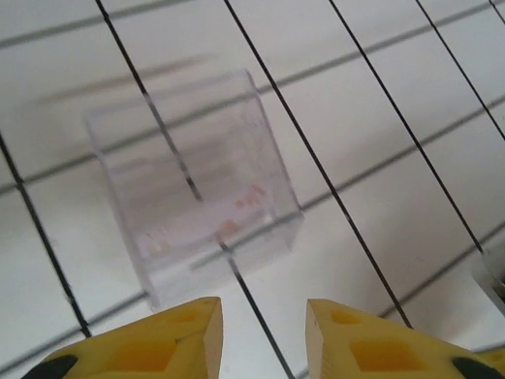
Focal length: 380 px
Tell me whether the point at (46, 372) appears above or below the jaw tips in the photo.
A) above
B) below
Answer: B) below
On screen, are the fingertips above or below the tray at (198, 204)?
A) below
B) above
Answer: A) below
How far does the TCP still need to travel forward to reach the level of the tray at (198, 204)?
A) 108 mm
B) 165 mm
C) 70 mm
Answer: B) 165 mm
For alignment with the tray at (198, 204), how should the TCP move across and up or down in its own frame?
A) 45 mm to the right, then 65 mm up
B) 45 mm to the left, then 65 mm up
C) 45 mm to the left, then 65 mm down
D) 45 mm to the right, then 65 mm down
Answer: C) 45 mm to the left, then 65 mm down
